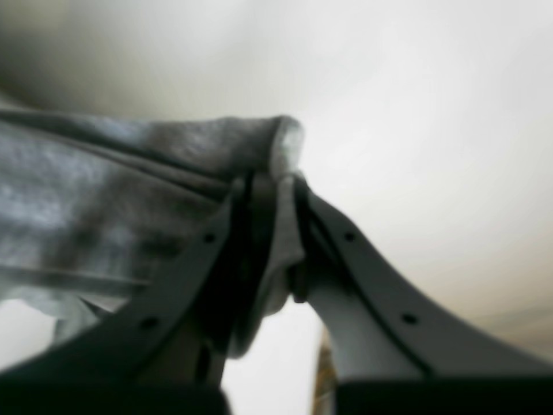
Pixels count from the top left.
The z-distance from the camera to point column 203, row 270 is 0.072 meters.
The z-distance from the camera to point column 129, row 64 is 0.427 meters.
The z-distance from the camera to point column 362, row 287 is 0.066 meters.
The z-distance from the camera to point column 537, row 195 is 0.551 meters.
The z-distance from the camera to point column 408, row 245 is 0.697 meters.
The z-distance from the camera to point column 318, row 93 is 0.438 meters.
